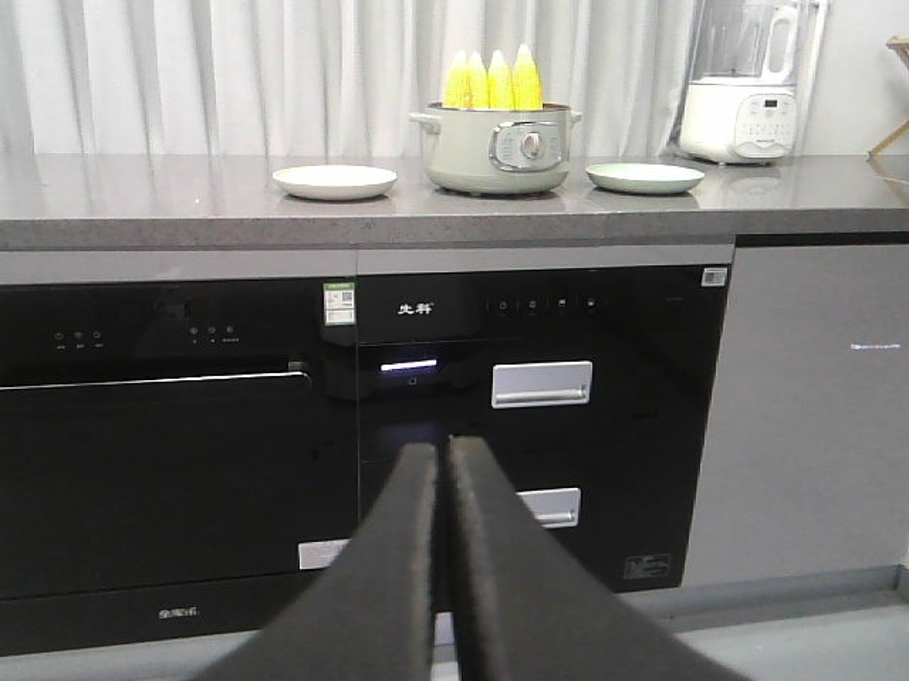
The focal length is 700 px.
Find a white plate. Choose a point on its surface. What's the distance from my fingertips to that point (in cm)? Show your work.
Where the fingertips would meet: at (437, 485), depth ≈ 12.0 cm
White plate: at (635, 178), depth ≈ 126.3 cm
Forward = object depth − fingertip depth = 126.3 − 12.0 = 114.3 cm
Right of the fingertips ≈ 35.6 cm
Down from the fingertips ≈ -26.8 cm
Straight-line distance = √(forward² + right² + down²) = √(114.3² + 35.6² + (-26.8)²) = 122.7 cm
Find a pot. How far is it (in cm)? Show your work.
Position in the image: (477, 149)
Edge pixels: (423, 147), (566, 149)
Size in the image = √((566 − 423)² + (149 − 147)²) = 143 px
True size ≈ 23.2 cm
Distance = focal length × true size / size in the image = 700 × 23.2 / 143 = 113.6 cm
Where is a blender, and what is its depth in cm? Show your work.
Position in the image: (740, 117)
Edge pixels: (691, 76), (794, 84)
Size in the image = √((794 − 691)² + (84 − 76)²) = 103 px
True size ≈ 22.3 cm
Distance = focal length × true size / size in the image = 700 × 22.3 / 103 = 151.6 cm
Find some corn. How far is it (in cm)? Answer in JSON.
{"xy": [529, 91], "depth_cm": 119.9}
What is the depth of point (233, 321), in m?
1.016
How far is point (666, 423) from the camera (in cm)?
123.6
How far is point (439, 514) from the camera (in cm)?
10.0
